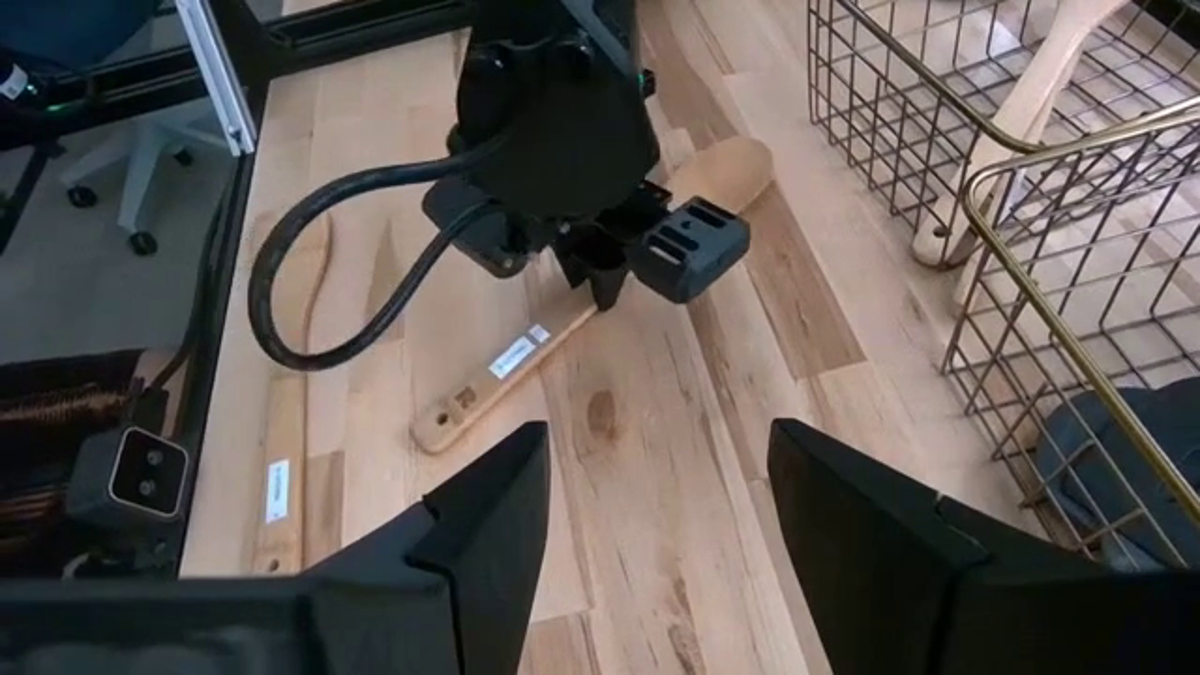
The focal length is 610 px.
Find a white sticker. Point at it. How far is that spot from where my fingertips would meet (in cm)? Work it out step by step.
Where the fingertips would meet: at (669, 441), depth ≈ 10.9 cm
White sticker: at (522, 347), depth ≈ 37.4 cm
Ahead = object depth − fingertip depth = 37.4 − 10.9 = 26.5 cm
Right of the fingertips ≈ -6.5 cm
Down from the fingertips ≈ -1.3 cm
Total distance = √(ahead² + right² + down²) = √(26.5² + (-6.5)² + (-1.3)²) = 27.3 cm
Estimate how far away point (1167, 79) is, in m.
0.42
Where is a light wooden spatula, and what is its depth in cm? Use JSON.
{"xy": [1047, 85], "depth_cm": 36.9}
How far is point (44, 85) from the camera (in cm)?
59.6
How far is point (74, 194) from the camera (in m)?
1.93
